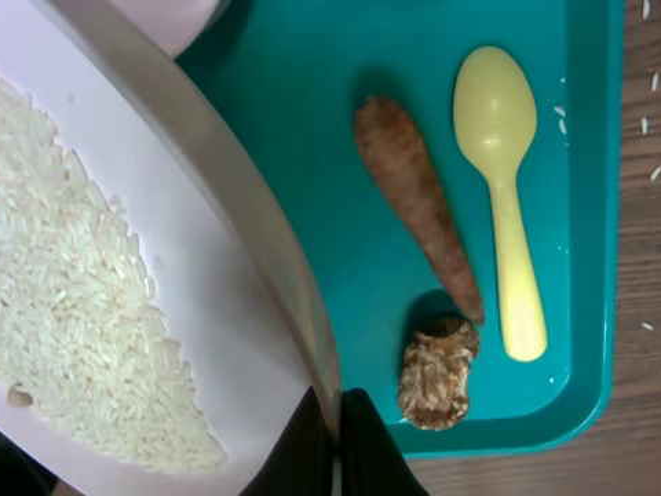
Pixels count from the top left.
<question>When you look at this photo, can you tell me which of the two, the spot at 446,367 or the spot at 2,149, is positioned farther away from the camera that took it?</question>
<answer>spot at 446,367</answer>
<question>What's the camera depth reading for the spot at 639,57 (inches)?</question>
<answer>7.1</answer>
<question>Estimate the camera's range to the spot at 48,232. Measure in inches.</question>
<answer>4.4</answer>
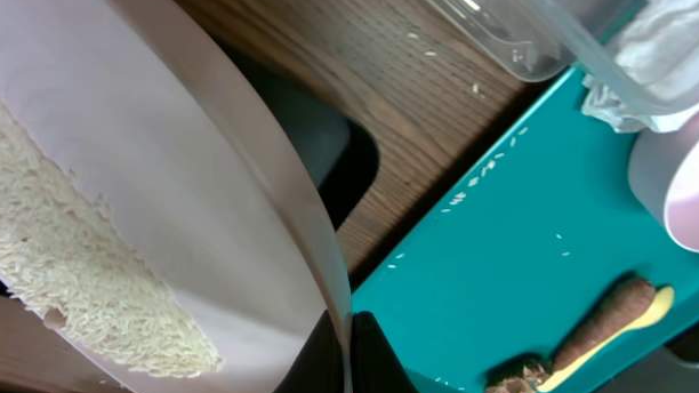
<question>When you look at this photo, can you tell me which of the two, the spot at 19,151 or the spot at 289,136, is positioned farther away from the camera that took it?</question>
<answer>spot at 289,136</answer>
<question>What's the camera depth reading for the spot at 599,359 (inches)?</question>
<answer>14.9</answer>
<question>Estimate the camera's range to the spot at 398,246. Measure in inches.</question>
<answer>10.5</answer>
